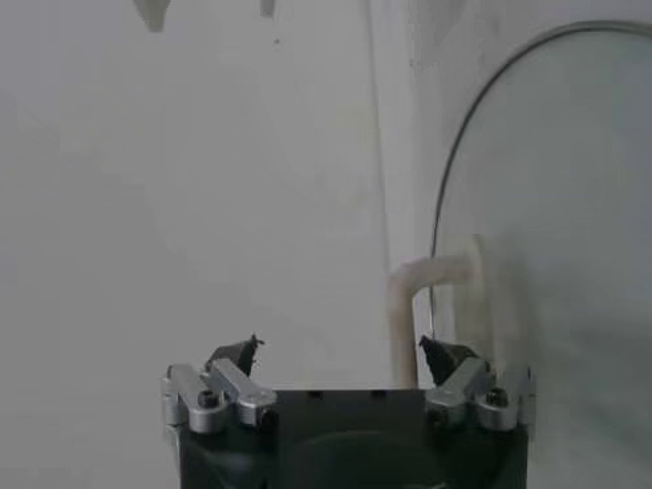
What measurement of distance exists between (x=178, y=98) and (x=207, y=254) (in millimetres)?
207

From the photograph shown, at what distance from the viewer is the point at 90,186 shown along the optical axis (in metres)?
0.534

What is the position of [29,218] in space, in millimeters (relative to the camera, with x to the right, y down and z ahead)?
(-361, -32, 521)

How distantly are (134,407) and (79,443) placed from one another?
72 millimetres

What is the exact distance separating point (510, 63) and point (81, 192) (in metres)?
0.502

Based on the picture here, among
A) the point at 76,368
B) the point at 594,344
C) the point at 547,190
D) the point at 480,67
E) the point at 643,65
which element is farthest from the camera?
the point at 76,368

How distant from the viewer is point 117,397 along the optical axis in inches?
19.88

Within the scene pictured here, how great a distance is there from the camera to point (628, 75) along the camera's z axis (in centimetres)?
15.1

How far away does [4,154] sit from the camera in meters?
0.528

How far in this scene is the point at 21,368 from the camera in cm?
49.7

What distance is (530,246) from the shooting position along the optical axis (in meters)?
0.222

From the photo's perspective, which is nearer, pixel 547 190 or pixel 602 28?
pixel 602 28

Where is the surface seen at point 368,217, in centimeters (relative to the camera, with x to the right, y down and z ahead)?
(5.4, -3.5, 56.7)

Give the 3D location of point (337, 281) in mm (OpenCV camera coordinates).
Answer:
(15, 46, 554)

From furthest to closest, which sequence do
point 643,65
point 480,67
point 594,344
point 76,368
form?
point 76,368 → point 480,67 → point 594,344 → point 643,65

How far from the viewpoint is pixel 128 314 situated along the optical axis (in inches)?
20.43

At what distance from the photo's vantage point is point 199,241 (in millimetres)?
541

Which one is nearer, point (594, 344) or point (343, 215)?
point (594, 344)

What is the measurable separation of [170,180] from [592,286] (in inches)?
19.27

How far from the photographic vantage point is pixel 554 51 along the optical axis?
0.628ft

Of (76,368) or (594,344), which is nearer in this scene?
(594,344)

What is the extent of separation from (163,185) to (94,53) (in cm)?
19.9

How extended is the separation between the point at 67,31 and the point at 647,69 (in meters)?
0.645
